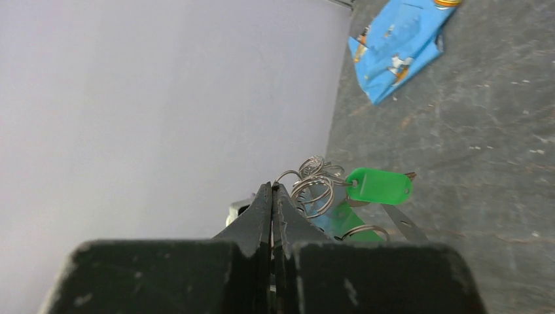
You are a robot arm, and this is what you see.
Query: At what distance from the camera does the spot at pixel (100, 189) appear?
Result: 64.0 centimeters
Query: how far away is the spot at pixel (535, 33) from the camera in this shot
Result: 28.1 centimeters
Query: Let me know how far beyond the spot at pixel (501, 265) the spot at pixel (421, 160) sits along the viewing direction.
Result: 12.4 centimeters
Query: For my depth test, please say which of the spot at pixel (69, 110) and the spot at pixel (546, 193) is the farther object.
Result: the spot at pixel (69, 110)
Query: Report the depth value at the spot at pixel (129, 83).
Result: 65.2 centimeters
